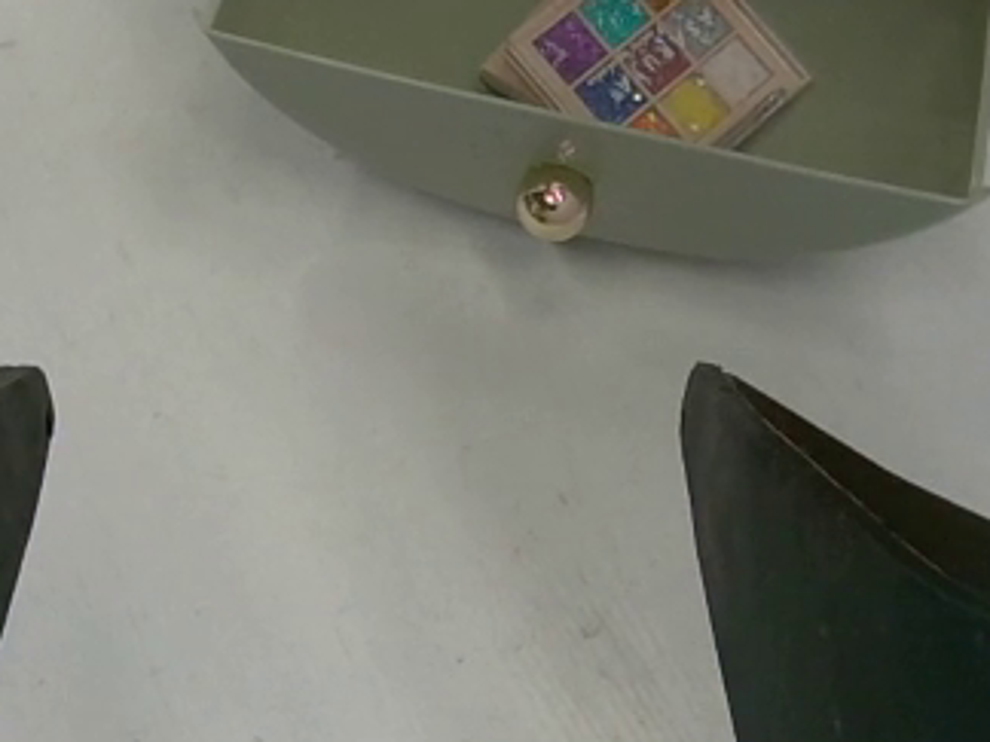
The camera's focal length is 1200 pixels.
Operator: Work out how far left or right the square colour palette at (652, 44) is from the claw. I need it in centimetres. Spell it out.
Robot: Eight centimetres to the right.
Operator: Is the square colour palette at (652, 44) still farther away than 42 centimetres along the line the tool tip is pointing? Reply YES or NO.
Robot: NO.
